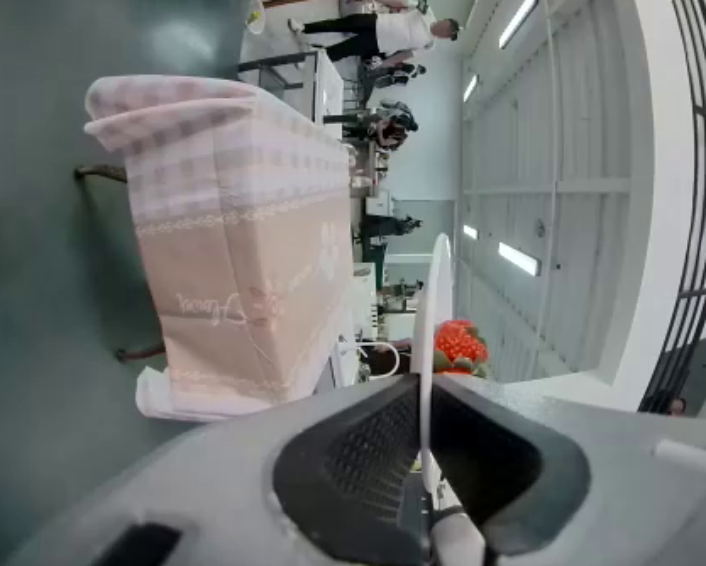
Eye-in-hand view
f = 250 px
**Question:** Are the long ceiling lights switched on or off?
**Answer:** switched on

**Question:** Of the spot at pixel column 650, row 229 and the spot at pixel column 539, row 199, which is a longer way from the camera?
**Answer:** The spot at pixel column 539, row 199

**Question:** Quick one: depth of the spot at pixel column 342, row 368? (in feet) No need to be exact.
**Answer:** 5 ft

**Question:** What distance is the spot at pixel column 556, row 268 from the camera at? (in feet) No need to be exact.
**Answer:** 8 ft

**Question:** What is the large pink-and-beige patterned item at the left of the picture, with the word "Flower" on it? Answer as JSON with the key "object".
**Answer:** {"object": "tablecloth"}

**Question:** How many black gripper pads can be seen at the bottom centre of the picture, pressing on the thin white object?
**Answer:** There are two black gripper pads.

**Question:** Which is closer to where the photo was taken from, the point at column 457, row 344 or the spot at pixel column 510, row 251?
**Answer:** The point at column 457, row 344

